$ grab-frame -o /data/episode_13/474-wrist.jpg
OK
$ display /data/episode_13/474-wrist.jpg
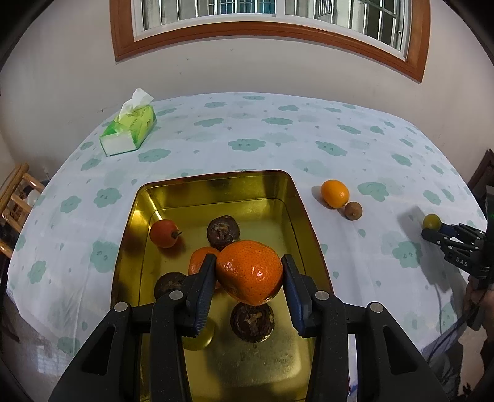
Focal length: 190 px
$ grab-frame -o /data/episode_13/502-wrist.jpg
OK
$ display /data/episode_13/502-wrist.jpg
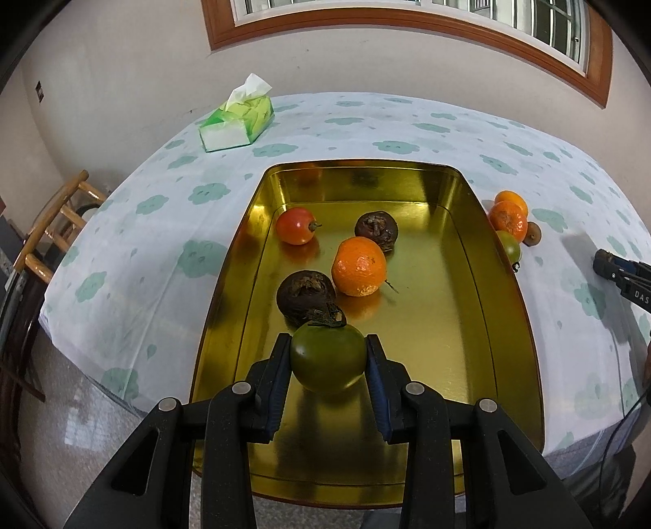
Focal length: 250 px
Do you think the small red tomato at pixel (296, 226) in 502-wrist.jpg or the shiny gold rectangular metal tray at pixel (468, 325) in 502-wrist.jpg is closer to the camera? The shiny gold rectangular metal tray
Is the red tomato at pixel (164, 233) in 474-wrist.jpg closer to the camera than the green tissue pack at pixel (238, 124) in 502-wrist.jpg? Yes
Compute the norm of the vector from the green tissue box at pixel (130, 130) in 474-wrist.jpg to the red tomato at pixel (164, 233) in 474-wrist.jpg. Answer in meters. 0.265 m
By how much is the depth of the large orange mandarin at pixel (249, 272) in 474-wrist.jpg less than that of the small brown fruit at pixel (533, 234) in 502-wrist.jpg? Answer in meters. 0.084 m
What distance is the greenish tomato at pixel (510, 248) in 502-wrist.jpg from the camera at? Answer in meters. 0.159 m
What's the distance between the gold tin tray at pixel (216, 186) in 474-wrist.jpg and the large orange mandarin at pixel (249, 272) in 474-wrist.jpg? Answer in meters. 0.136 m
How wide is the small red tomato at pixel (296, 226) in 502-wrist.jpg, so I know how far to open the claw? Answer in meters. 0.032 m
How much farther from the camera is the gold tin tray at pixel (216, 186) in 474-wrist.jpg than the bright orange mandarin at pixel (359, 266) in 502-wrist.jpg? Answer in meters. 0.060 m
